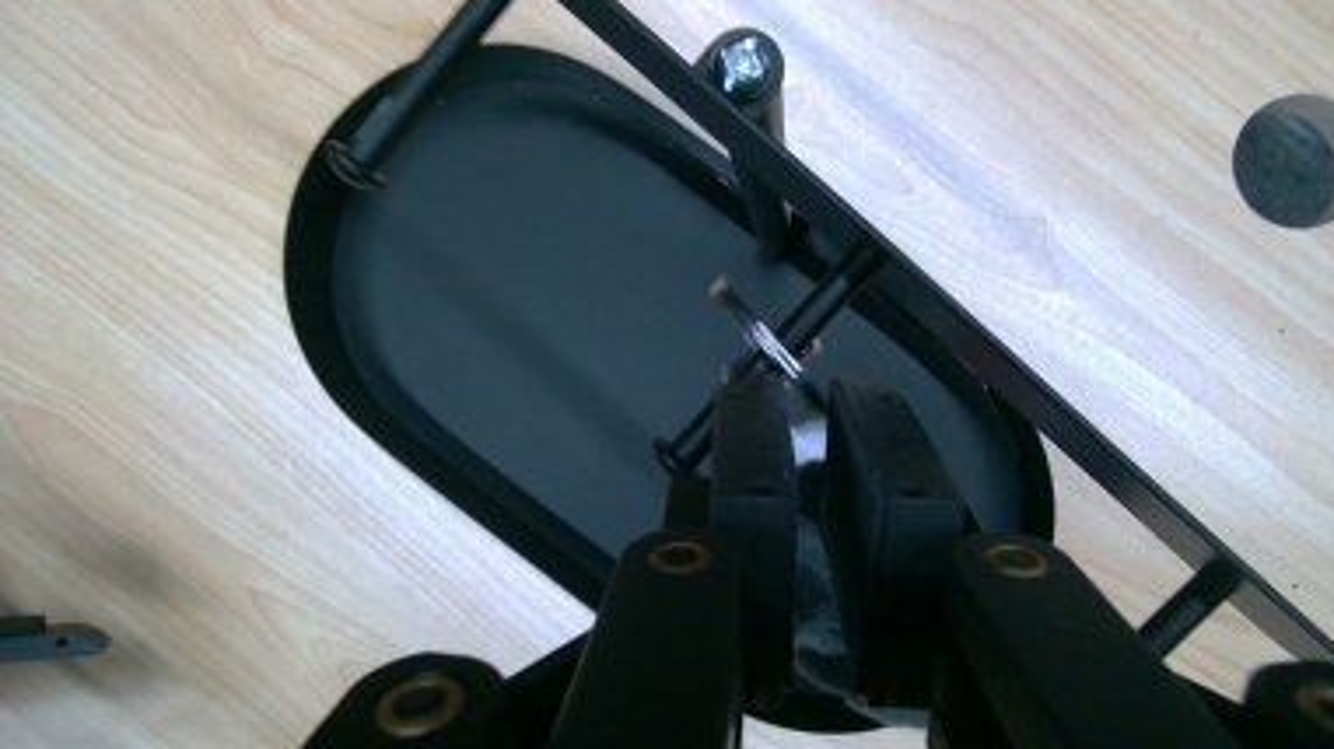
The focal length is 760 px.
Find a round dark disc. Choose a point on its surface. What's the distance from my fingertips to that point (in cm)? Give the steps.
Where the fingertips would meet: at (801, 457), depth ≈ 11.2 cm
Round dark disc: at (1300, 159), depth ≈ 27.7 cm
Ahead = object depth - fingertip depth = 27.7 - 11.2 = 16.5 cm
Right of the fingertips ≈ 19.7 cm
Down from the fingertips ≈ -10.0 cm
Straight-line distance = sqrt(ahead^2 + right^2 + down^2) = sqrt(16.5^2 + 19.7^2 + (-10.0)^2) = 27.6 cm
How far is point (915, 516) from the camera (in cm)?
7.6
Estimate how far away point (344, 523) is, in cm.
30.0
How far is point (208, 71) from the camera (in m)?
0.30
